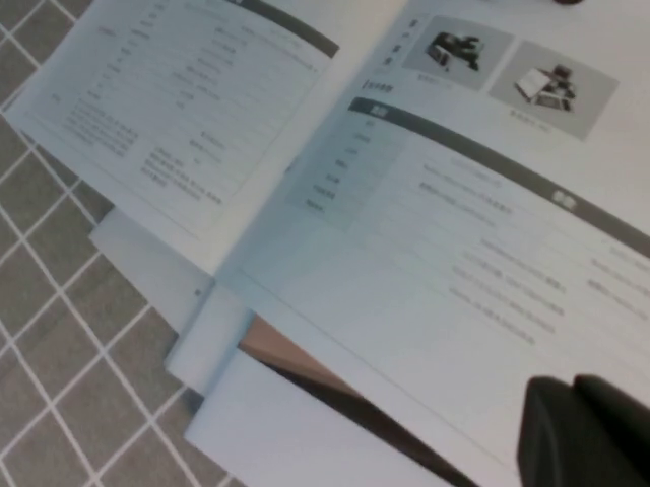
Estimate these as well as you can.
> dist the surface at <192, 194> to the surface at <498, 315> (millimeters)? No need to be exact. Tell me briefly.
roughly 166 mm
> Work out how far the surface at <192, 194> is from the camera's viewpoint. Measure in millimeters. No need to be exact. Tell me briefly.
I'd estimate 320 mm.
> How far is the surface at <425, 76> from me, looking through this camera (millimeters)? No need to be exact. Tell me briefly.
It's 293 mm away.
